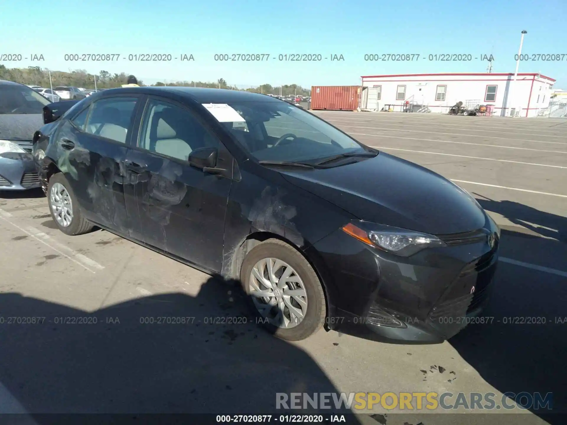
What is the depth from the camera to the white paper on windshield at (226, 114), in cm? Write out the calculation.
Edges: (202, 104), (245, 121)
Physical size across the view ~ 39.1 cm
Size in pixels = sqrt((245 - 202)**2 + (121 - 104)**2) = 46 px
Focal length ~ 410 px
Depth = focal length * physical size / size in pixels = 410 * 39.1 / 46 = 348.5 cm
